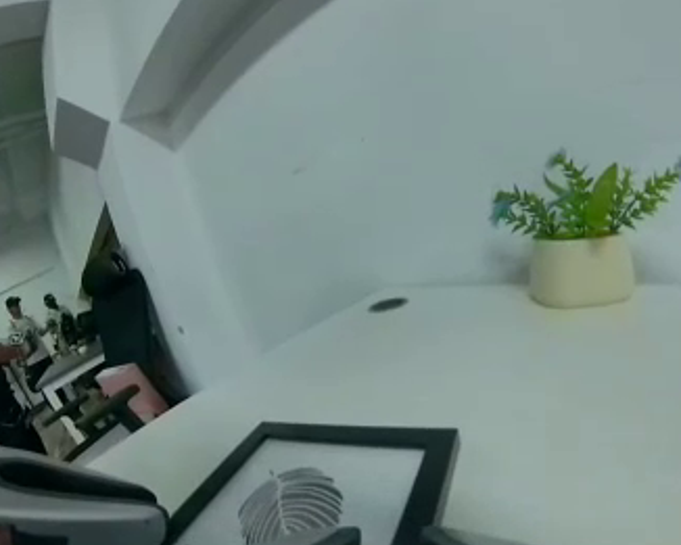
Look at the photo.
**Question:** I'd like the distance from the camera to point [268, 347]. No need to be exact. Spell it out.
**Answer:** One thousand thirty-nine millimetres.

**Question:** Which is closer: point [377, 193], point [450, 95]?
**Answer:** Point [450, 95].

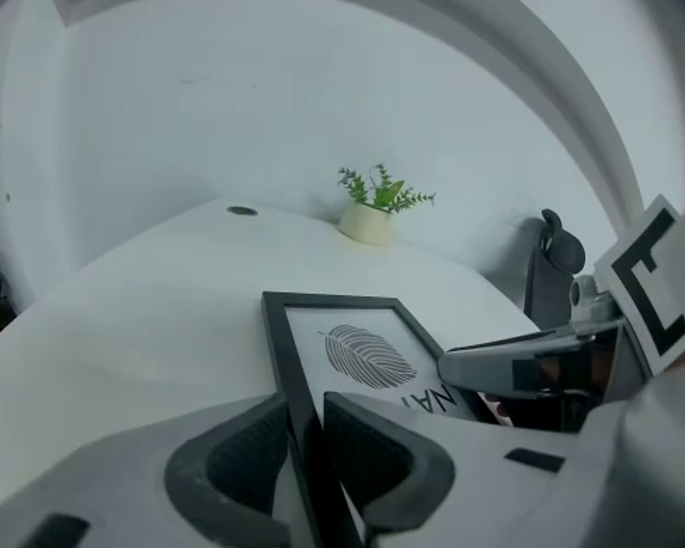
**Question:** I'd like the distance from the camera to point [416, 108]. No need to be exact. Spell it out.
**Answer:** Four hundred sixty-four millimetres.

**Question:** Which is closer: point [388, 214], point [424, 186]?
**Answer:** Point [388, 214].

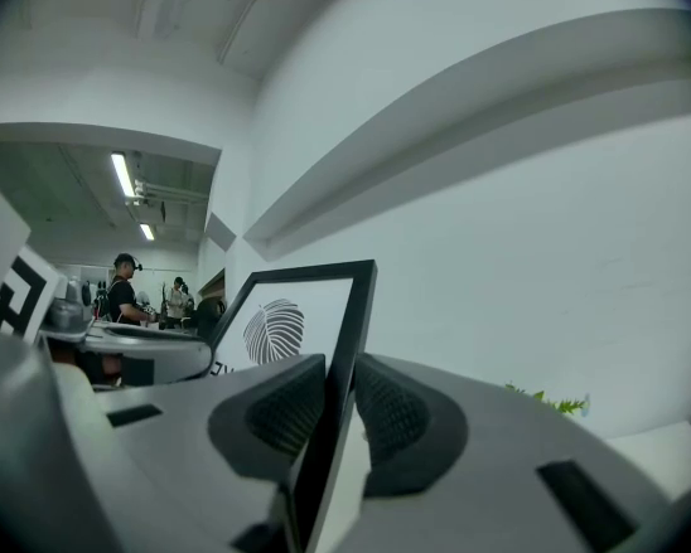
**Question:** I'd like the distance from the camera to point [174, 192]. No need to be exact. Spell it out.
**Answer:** Two thousand two hundred eighteen millimetres.

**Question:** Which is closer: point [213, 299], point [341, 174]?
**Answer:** Point [341, 174].

